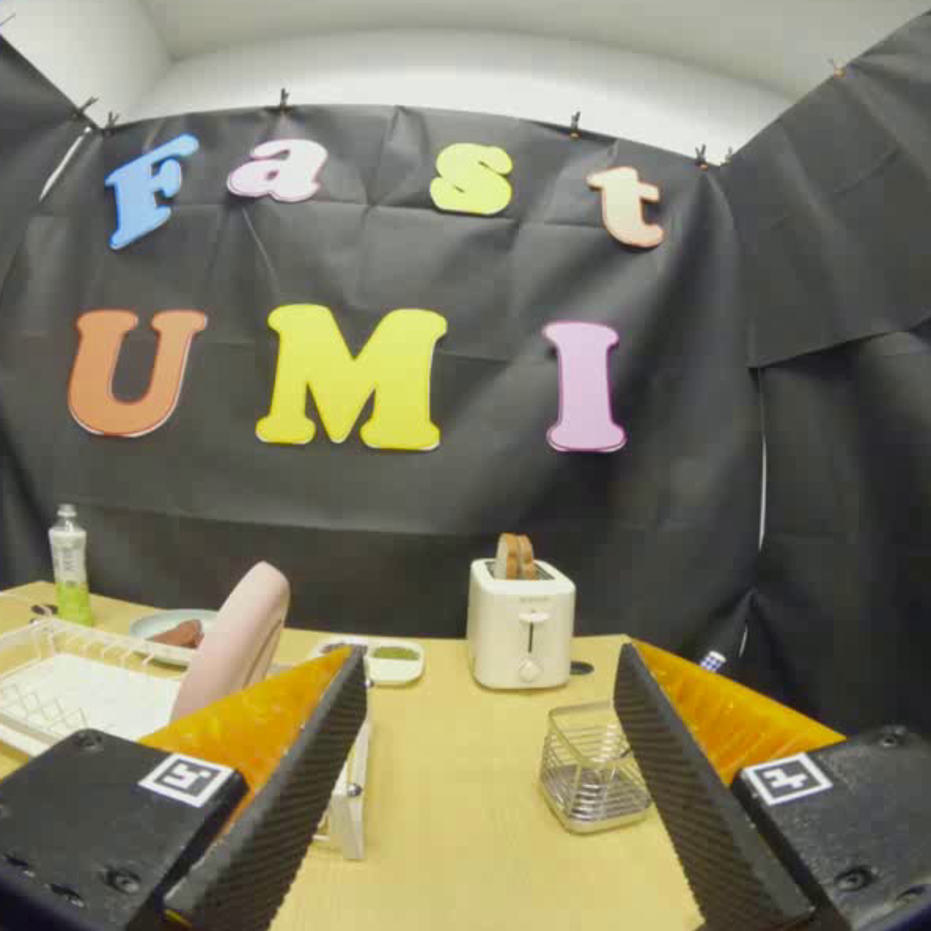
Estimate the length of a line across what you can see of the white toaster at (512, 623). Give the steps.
Real span ≈ 12.9 cm
Opposite edges: (467, 622), (571, 626)
Apparent span = sqrt((571 - 467)^2 + (626 - 622)^2) = 104 px
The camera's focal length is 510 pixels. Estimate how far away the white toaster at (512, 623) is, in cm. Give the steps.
Depth = focal length * real span / apparent span = 510 * 12.9 / 104 = 63.3 cm
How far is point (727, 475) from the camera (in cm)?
101.1
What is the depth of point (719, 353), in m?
1.042
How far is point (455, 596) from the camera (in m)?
0.914
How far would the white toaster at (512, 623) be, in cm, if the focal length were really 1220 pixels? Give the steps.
Depth = focal length * real span / apparent span = 1220 * 12.9 / 104 = 151.3 cm
